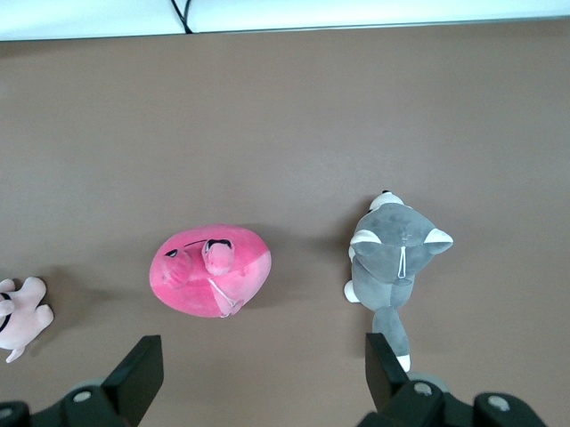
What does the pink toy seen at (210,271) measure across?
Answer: About 18.0 cm.
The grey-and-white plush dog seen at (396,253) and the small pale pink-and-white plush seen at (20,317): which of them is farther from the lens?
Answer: The small pale pink-and-white plush.
